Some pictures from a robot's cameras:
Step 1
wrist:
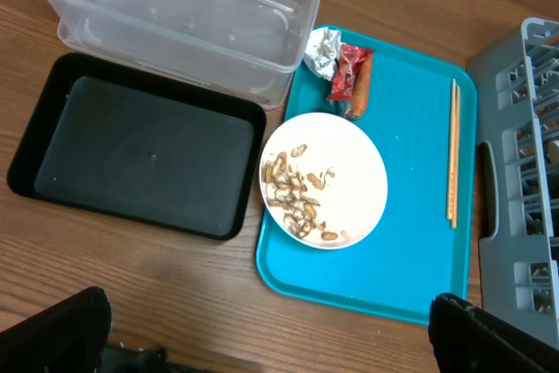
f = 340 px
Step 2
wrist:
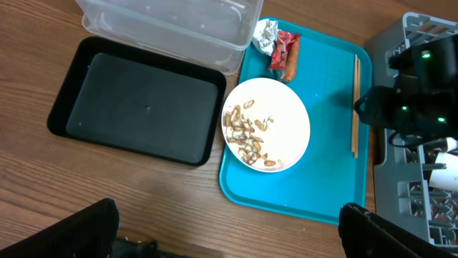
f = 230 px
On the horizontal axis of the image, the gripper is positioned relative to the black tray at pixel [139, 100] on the right.
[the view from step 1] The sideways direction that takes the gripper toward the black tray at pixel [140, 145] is left.
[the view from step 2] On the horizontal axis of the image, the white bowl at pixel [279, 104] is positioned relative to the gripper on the right.
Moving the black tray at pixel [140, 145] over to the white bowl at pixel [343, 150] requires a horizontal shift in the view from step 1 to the right.
